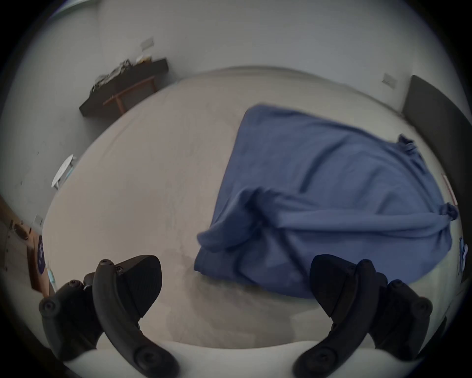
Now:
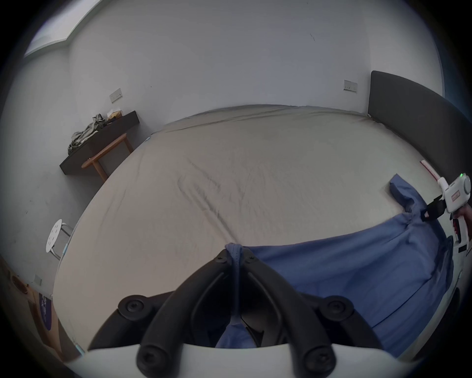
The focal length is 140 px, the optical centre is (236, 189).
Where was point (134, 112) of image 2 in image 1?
[164, 60]
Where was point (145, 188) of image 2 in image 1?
[168, 110]
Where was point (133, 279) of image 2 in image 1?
[129, 181]
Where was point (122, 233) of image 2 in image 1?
[132, 143]
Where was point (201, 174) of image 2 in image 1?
[230, 101]
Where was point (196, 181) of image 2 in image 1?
[225, 105]
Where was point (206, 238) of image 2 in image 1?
[228, 142]
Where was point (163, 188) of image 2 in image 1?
[187, 108]
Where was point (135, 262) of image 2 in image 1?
[138, 165]
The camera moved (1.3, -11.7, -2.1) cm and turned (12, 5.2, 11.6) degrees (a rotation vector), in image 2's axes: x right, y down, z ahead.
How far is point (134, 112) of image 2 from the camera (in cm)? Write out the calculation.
Same point in image 1: (164, 60)
Lens distortion: too large to triangulate
Depth ≈ 96.0 cm
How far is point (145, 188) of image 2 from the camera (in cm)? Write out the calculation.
Same point in image 1: (168, 110)
Lens distortion: too large to triangulate
Depth ≈ 40.1 cm
